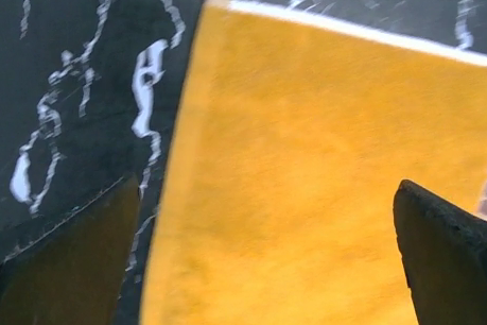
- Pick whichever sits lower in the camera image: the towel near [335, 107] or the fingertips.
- The fingertips.
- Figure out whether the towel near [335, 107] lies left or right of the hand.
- Right.
